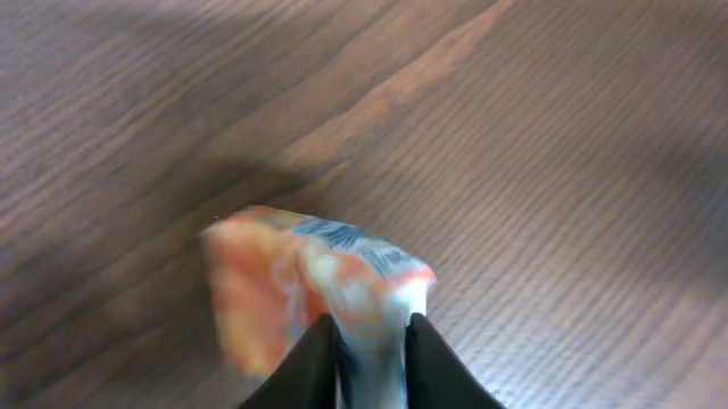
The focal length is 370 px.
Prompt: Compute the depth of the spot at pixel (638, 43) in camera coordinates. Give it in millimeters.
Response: 193 millimeters.

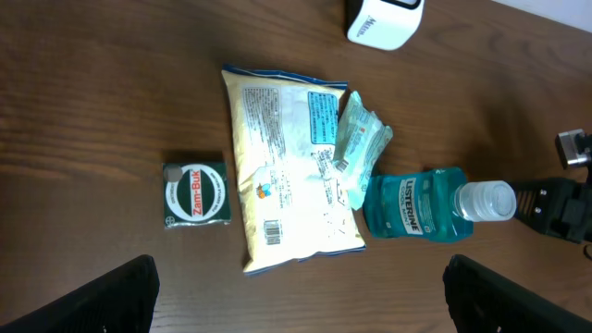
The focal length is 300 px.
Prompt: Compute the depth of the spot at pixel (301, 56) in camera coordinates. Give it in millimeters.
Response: 386 millimeters.

